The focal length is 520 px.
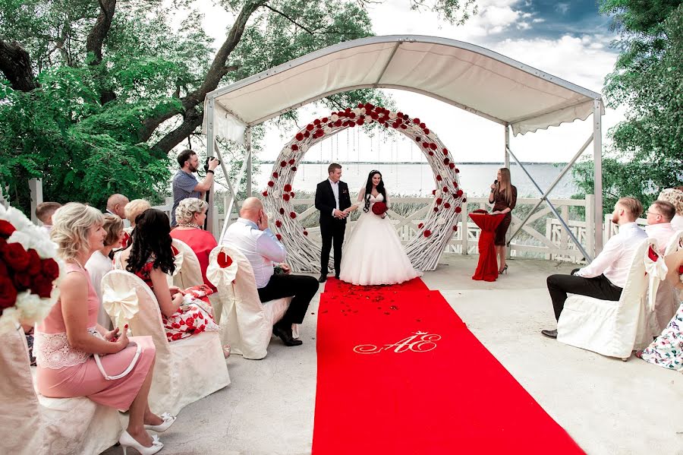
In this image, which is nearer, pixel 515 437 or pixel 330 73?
pixel 515 437

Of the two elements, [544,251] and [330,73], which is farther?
[544,251]

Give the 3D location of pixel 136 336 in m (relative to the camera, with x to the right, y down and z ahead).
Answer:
(-1.20, 0.64, 3.04)

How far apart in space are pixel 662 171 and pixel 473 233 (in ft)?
14.0

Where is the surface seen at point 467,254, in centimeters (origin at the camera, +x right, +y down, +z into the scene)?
(236, 51, 977)

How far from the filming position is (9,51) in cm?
775

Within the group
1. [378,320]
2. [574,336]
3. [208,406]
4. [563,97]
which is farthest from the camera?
[563,97]

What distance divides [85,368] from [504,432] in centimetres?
223

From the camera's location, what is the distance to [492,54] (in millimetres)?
5797

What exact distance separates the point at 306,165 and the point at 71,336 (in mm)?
6961

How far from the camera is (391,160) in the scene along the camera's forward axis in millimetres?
8859

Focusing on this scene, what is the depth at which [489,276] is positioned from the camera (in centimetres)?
738

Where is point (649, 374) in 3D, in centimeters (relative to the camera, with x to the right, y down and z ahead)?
(226, 108, 382)

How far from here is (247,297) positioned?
4.25 m

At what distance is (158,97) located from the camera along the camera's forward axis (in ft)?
30.0

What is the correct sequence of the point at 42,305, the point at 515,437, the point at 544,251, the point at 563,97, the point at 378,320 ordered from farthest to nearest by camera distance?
the point at 544,251 → the point at 563,97 → the point at 378,320 → the point at 515,437 → the point at 42,305

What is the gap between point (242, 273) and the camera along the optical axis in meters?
4.13

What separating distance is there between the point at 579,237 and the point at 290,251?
4.88m

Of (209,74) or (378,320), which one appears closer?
(378,320)

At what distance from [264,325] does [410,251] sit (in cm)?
436

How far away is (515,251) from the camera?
403 inches

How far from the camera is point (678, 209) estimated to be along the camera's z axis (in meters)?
4.61

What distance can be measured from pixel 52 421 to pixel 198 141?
11043 mm
